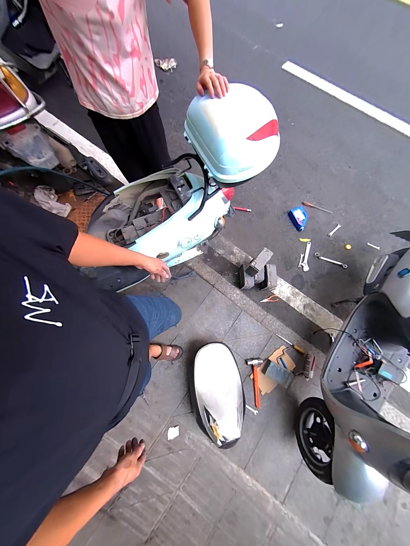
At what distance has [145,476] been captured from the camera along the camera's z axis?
43.26 inches

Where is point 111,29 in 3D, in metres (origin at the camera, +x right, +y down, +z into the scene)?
(-0.304, -0.795, 0.582)

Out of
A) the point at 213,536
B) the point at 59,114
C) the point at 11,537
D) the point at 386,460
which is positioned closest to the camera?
the point at 11,537

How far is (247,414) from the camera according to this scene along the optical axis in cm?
125.1

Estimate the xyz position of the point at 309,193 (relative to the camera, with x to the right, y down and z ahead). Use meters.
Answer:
(1.008, -0.766, 1.713)

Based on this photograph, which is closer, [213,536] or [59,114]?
[213,536]

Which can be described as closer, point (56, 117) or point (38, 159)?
point (38, 159)

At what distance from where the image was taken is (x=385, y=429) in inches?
26.82

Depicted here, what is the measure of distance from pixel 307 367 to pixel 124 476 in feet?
4.202

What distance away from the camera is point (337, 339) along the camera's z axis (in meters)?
1.123

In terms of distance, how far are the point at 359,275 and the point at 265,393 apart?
125.0cm

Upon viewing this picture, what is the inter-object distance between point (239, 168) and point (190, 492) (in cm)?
181.9

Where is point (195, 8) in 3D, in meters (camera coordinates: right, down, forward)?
(-0.032, -0.913, 0.615)

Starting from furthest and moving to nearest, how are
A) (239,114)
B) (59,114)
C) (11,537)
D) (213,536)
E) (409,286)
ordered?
(59,114) > (213,536) > (409,286) > (239,114) > (11,537)

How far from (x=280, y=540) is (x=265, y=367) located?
922 millimetres

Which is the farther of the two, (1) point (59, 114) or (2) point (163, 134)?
(1) point (59, 114)

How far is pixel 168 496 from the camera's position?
1092 millimetres

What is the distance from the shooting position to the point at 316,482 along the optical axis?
110.3cm

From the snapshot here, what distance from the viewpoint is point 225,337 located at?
1.343 metres

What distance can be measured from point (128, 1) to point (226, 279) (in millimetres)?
1355

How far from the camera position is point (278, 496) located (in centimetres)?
111.7

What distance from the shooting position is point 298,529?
41.24 inches

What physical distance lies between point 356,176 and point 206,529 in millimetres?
3020
